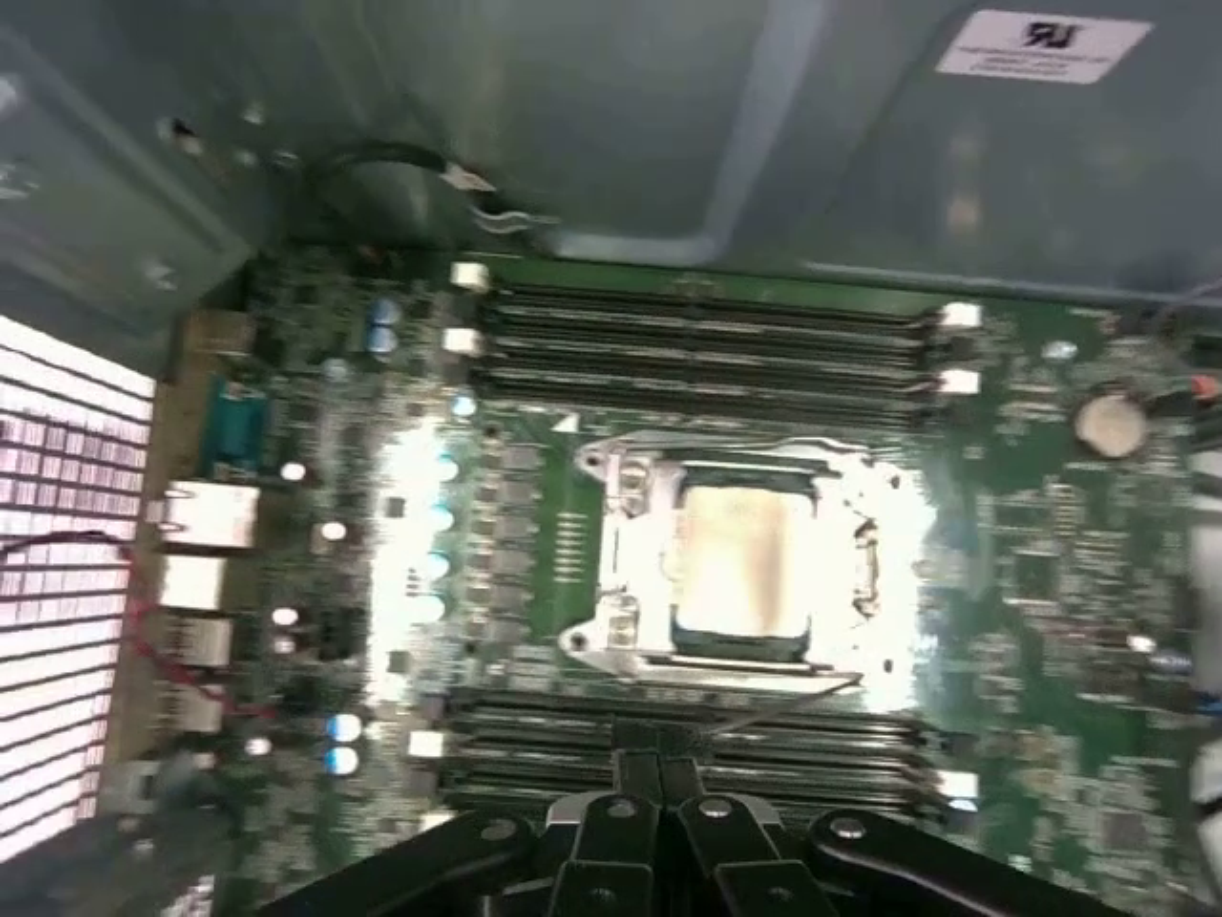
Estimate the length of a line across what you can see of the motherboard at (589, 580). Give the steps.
Physical size ≈ 29.1 cm
Edge pixels: (226, 580), (1186, 582)
Size in the image = √((1186 − 226)² + (582 − 580)²) = 960 px
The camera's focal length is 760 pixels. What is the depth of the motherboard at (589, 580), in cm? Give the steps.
Depth = focal length × physical size ÷ size in the image = 760 × 29.1 ÷ 960 = 23.0 cm
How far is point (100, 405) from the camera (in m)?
0.18
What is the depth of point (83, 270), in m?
0.16
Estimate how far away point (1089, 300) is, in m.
0.24
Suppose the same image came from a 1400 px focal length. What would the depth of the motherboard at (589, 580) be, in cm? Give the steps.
Depth = focal length × physical size ÷ size in the image = 1400 × 29.1 ÷ 960 = 42.4 cm
